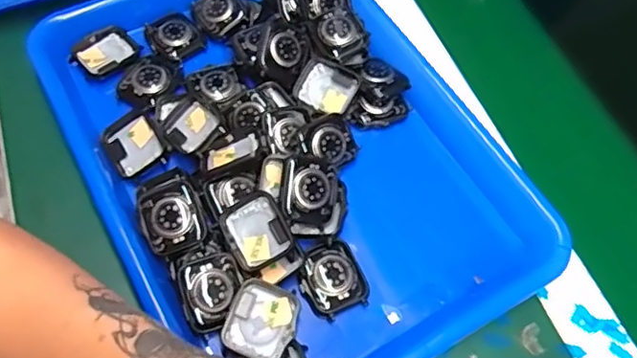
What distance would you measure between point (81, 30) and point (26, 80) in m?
0.06

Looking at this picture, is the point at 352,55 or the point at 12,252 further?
the point at 352,55

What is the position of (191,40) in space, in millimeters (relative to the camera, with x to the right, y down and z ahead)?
(-98, -106, 422)

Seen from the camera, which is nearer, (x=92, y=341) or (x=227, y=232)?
(x=92, y=341)

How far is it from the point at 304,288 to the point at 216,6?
9.02 inches

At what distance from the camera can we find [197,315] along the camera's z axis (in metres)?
0.33

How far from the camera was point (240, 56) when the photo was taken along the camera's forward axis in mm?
406

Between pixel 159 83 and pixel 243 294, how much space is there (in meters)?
0.17

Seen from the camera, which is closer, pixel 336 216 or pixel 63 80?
pixel 336 216

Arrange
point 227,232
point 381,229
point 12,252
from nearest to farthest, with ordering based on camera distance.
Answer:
point 12,252 < point 227,232 < point 381,229

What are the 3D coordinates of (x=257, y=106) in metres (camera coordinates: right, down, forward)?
(-0.043, -0.050, 0.383)

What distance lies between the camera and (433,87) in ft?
1.37

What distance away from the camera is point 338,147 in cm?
37.9

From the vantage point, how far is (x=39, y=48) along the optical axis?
0.39 meters

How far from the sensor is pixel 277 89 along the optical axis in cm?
40.1

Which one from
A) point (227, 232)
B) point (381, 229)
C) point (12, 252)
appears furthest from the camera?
point (381, 229)

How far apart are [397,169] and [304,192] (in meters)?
0.09

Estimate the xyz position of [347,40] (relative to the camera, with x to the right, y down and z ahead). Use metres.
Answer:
(0.020, -0.101, 0.408)

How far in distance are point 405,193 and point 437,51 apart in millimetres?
256

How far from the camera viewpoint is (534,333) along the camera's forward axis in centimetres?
35.6

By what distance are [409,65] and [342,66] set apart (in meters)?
0.05

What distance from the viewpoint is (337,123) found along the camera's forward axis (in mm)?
382

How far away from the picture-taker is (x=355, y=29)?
0.41 meters
